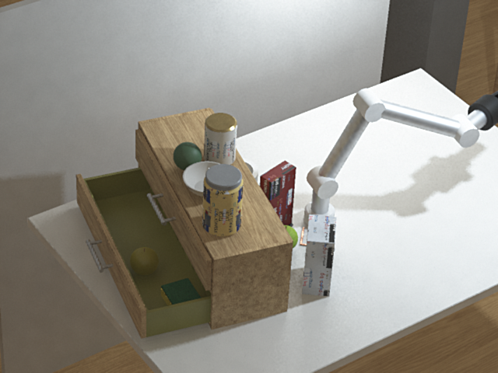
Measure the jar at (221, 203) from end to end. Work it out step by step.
True span ≈ 15.9 cm
Edges: (221, 236), (223, 164)
Span in the image = √((223 - 221)² + (236 - 164)²) = 72 px
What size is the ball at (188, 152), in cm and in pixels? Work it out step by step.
True span ≈ 6.4 cm
Edges: (173, 161), (198, 148)
Span in the image = √((198 - 173)² + (161 - 148)²) = 28 px
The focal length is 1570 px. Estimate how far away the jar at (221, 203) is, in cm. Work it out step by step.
Depth = focal length × true span / span in the image = 1570 × 15.9 / 72 = 346.7 cm
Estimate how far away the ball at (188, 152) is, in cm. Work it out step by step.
Depth = focal length × true span / span in the image = 1570 × 6.4 / 28 = 358.9 cm
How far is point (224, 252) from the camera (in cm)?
342.4
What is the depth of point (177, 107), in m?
4.156
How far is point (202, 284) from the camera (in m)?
3.623
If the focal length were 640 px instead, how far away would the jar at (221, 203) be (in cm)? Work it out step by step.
Depth = focal length × true span / span in the image = 640 × 15.9 / 72 = 141.3 cm
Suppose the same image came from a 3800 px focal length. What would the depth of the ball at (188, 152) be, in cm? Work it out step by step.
Depth = focal length × true span / span in the image = 3800 × 6.4 / 28 = 868.6 cm
